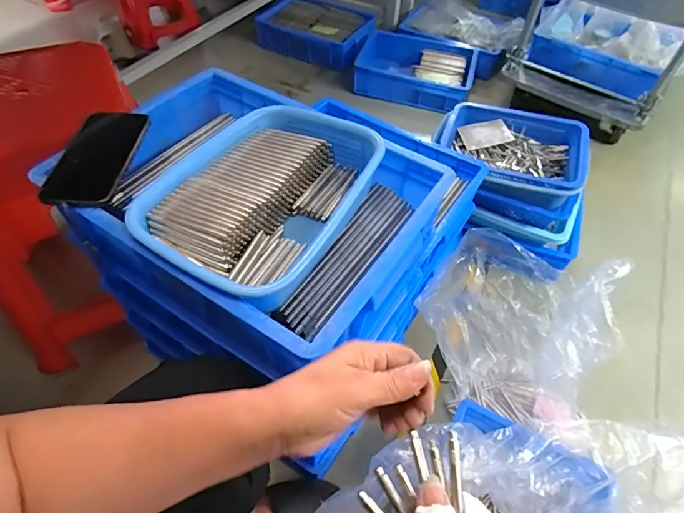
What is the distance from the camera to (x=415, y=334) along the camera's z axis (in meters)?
0.96

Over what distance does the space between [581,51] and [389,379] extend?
4.760 ft

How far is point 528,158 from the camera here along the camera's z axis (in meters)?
0.98

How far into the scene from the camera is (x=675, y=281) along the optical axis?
107.6 cm

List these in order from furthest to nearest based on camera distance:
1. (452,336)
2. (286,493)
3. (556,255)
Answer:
(556,255) > (452,336) > (286,493)

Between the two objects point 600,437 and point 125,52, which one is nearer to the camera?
point 600,437

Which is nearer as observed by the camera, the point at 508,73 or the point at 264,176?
the point at 264,176

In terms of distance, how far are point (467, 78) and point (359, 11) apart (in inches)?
25.59

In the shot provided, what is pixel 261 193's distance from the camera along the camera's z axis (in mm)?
512

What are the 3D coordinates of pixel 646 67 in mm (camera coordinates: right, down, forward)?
(895, -557, 1265)

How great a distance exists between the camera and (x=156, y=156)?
619 mm

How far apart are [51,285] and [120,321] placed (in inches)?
31.25

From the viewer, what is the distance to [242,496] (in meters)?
0.39

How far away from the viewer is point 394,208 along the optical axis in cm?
56.6

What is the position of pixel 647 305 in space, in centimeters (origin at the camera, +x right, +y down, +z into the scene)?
(73.6, 11.8, 103.6)

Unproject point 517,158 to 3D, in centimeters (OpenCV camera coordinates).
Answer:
(40.0, -22.5, 98.2)

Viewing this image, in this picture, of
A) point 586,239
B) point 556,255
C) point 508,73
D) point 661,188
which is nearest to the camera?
point 556,255

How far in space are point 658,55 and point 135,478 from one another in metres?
1.62

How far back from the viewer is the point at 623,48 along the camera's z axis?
50.79 inches

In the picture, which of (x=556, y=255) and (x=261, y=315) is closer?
(x=261, y=315)

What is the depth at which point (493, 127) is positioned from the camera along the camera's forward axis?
3.398 feet

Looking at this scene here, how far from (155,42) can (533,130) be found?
4.970ft

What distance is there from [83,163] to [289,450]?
70.5 centimetres
